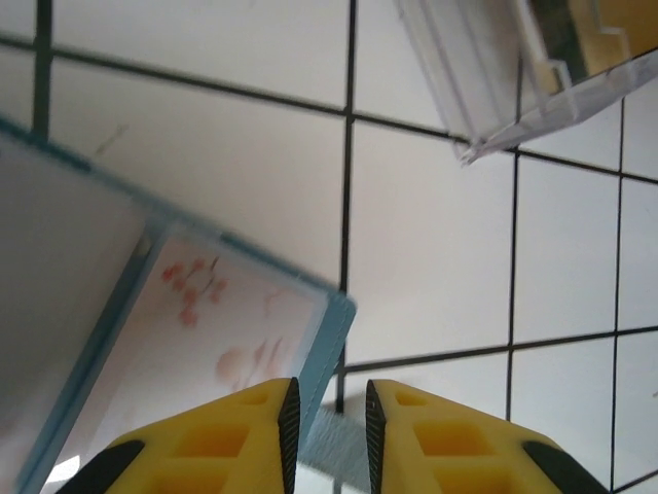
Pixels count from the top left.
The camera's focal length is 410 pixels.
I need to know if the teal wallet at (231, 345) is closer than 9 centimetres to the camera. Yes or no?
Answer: No
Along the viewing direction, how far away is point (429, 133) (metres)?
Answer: 0.18 metres
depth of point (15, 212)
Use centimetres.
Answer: 11 centimetres
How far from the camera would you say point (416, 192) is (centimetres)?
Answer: 18 centimetres
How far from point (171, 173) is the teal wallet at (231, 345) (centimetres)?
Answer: 6 centimetres
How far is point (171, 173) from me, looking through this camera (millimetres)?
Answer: 129 millimetres
